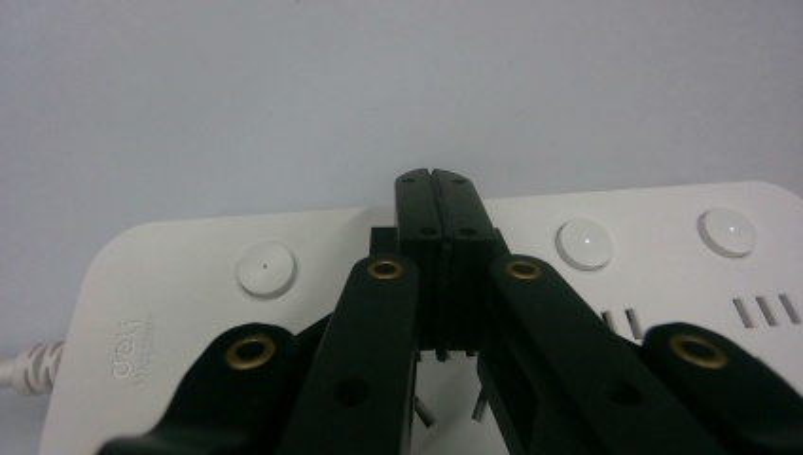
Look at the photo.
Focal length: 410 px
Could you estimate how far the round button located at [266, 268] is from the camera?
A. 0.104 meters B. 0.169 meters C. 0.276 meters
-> A
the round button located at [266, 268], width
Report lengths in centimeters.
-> 1.4 centimeters
